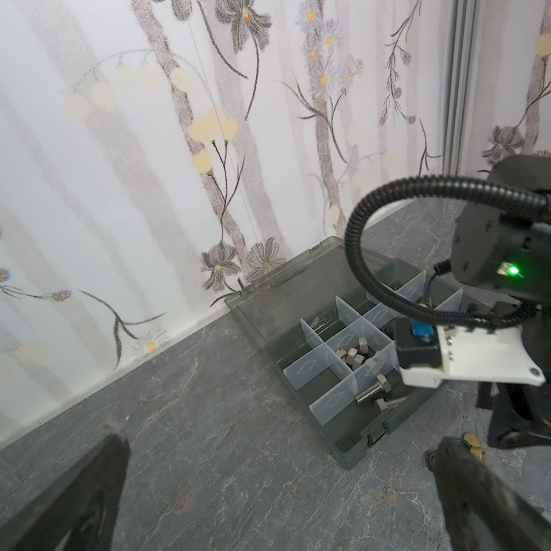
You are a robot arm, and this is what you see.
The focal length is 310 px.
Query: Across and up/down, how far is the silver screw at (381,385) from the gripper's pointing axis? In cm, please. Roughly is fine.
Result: 14 cm to the right / 23 cm down.
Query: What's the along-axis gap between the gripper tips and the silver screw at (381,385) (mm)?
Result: Roughly 244 mm.
